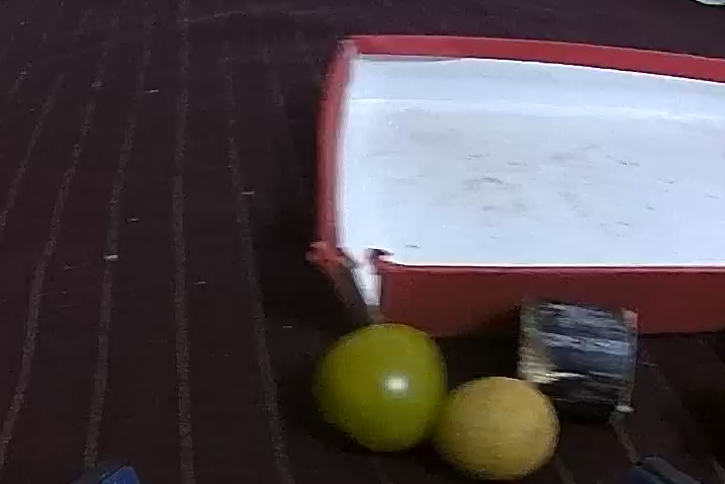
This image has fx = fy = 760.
[request] i wonder if the green fruit seen at 378,386 is wider than 2cm
a. No
b. Yes
[reply] b.
[request] Which is closer: the dark cloth seen at 24,248, the green fruit seen at 378,386?
a. the green fruit
b. the dark cloth
[reply] a.
[request] What's the distance between the dark cloth seen at 24,248 and the green fruit seen at 378,386?
a. 9.6cm
b. 16.0cm
c. 5.8cm
[reply] b.
